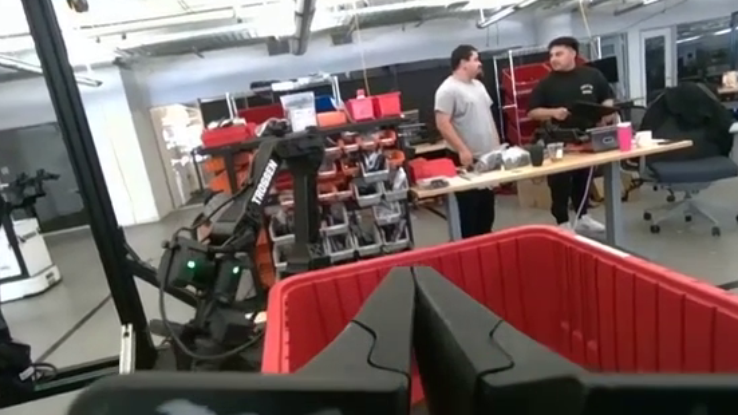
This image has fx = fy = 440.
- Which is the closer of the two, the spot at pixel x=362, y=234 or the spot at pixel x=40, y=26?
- the spot at pixel x=40, y=26
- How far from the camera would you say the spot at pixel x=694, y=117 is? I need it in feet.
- 9.3 feet
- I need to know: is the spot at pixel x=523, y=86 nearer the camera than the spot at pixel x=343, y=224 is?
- no
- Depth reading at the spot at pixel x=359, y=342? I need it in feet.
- 0.2 feet
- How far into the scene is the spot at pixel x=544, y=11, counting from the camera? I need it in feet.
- 16.9 feet
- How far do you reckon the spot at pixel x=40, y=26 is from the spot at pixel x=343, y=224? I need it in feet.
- 6.4 feet
